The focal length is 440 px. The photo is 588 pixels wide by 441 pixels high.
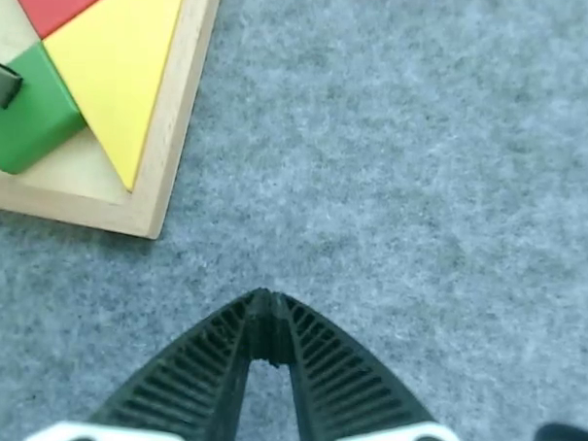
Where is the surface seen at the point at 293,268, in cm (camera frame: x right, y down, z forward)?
(0.0, 1.6, 14.2)

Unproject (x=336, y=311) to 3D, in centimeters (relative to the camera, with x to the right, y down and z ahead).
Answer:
(1.3, 2.9, 13.7)

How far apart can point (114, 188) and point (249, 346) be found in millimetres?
81

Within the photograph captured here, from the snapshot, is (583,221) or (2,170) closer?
(583,221)

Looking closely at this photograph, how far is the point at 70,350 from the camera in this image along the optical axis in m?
0.149

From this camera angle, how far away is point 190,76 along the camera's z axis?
15.1 cm

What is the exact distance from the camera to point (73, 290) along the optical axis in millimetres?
152

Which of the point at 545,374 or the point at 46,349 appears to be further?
the point at 46,349

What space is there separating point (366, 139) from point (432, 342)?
0.220ft

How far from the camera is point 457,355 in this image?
13.0 centimetres

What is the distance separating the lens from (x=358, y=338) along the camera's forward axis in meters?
0.134

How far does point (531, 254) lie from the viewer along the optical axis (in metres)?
0.132

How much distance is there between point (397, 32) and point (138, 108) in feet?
0.301

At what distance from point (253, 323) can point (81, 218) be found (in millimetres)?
76

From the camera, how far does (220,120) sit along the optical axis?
0.154 m

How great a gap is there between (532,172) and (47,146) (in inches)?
6.32

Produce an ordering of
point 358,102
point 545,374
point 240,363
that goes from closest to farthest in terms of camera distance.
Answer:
point 240,363, point 545,374, point 358,102

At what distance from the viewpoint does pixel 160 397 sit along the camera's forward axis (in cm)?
8.4

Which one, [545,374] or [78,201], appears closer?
[545,374]

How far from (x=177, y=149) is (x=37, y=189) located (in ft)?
0.163

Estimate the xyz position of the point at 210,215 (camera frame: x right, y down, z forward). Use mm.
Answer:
(-28, -2, 149)

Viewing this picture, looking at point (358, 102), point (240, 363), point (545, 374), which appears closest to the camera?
point (240, 363)

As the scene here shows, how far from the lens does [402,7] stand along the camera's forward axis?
0.151 m
